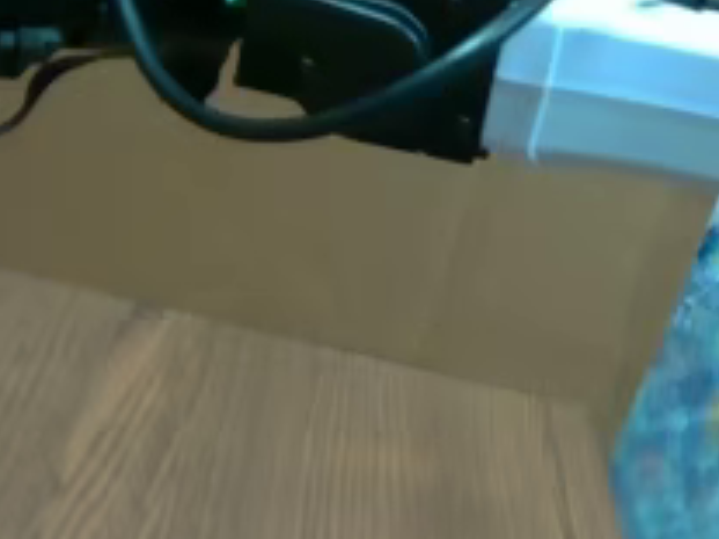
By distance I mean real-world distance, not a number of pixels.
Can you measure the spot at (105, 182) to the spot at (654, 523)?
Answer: 64 cm
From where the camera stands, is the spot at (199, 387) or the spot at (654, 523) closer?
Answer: The spot at (199, 387)
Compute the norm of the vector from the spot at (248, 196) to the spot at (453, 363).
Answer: 24 cm
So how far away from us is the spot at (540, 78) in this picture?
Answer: 34 cm
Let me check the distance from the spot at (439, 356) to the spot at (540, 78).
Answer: 72 cm
